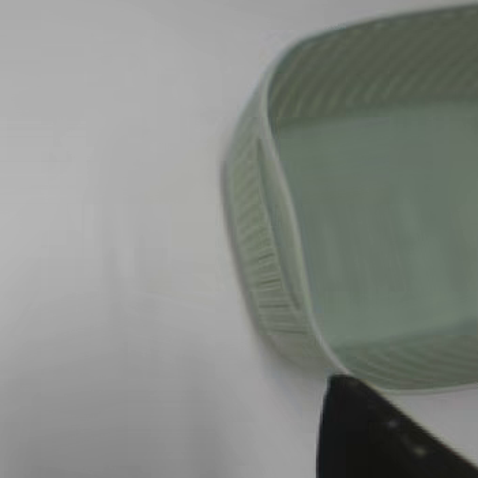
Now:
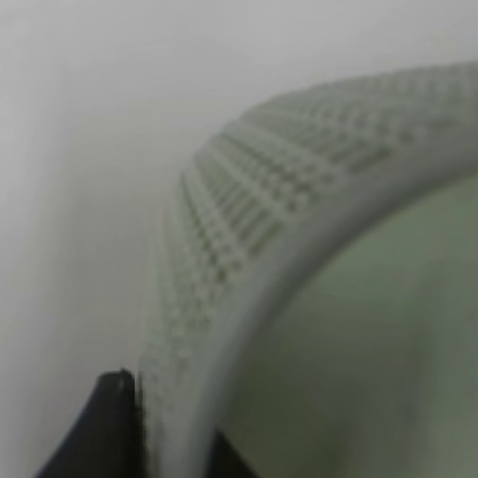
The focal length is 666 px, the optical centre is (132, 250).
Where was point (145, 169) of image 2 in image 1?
[207, 213]
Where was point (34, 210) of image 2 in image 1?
[148, 237]
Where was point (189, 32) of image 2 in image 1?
[222, 142]
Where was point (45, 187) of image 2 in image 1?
[153, 224]
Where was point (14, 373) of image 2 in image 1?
[142, 338]
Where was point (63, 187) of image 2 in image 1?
[163, 223]
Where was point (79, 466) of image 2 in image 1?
on the gripper
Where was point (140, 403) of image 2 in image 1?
on the gripper
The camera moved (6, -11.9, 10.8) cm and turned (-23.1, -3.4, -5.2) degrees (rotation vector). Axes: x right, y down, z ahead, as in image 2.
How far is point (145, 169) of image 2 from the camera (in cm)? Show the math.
In image 1: (207, 213)
Lens distortion: small
Corrected for the turn = (207, 213) rotated by (23.1, 3.4, 5.2) degrees = (275, -70)
Shift in y = -70 - 169 = -239 px
Pixels from centre = -70 - 250 = -320 px
Depth = (focal length * move down - pixels from centre * move ahead) / shift = (666 * (-11.9) - (-320) * 10.8) / (-239) = (-7925.4 - (-3456)) / (-239) = -4469.4 / (-239) = 18.7 cm
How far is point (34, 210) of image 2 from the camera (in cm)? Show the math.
In image 1: (148, 237)
Lens distortion: small
Corrected for the turn = (148, 237) rotated by (23.1, 3.4, 5.2) degrees = (206, -46)
Shift in y = -46 - 210 = -256 px
Pixels from centre = -46 - 250 = -296 px
Depth = (focal length * move down - pixels from centre * move ahead) / shift = (666 * (-11.9) - (-296) * 10.8) / (-256) = (-7925.4 - (-3196.8)) / (-256) = -4728.6 / (-256) = 18.5 cm
